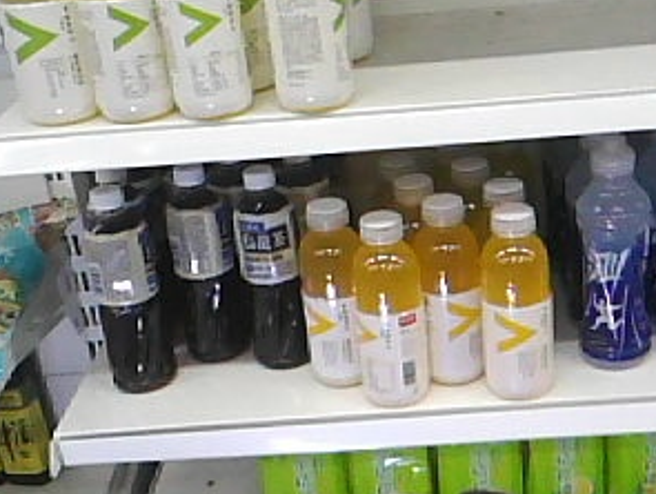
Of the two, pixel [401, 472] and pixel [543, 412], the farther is pixel [401, 472].
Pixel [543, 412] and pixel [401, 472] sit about 23 centimeters from each other.
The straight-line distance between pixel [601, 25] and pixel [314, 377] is 45 centimeters.
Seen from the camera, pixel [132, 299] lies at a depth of 111 centimeters.
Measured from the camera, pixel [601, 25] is 109 centimeters away.
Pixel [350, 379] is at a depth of 108 centimeters.
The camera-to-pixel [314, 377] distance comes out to 111 centimeters.
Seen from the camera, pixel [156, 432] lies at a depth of 109 centimeters.
